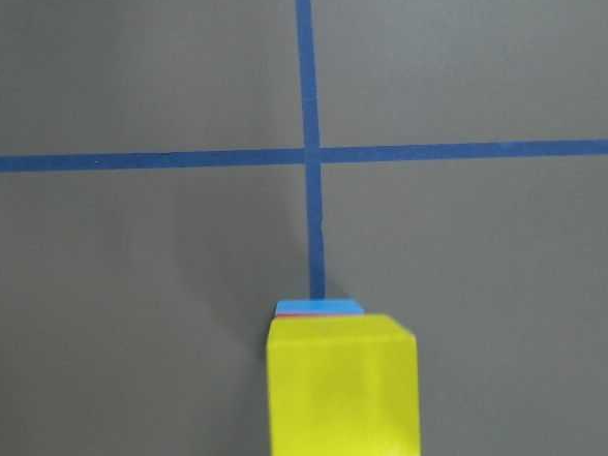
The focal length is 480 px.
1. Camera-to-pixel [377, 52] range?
30.9 centimetres
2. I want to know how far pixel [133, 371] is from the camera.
30.4 centimetres
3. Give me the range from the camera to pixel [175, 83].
30.7 centimetres
